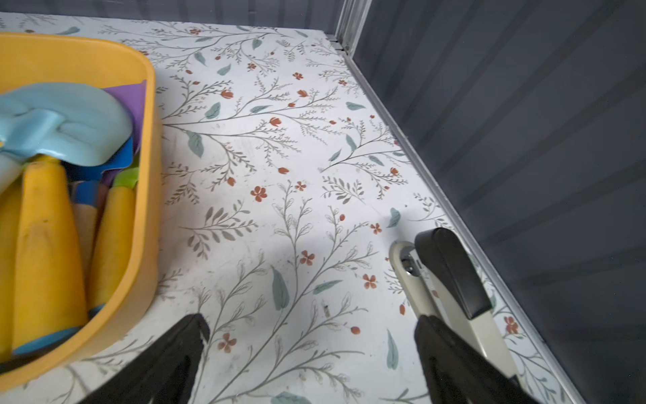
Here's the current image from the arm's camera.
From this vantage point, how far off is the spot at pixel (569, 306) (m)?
0.217 m

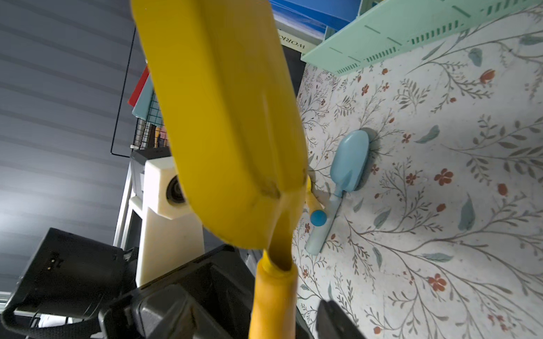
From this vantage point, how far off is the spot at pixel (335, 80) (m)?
0.499 m

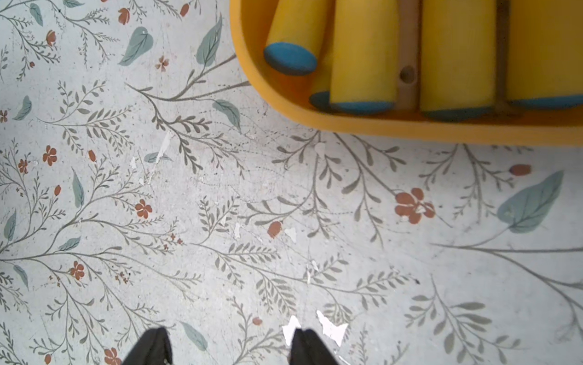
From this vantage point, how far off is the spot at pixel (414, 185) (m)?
0.189 m

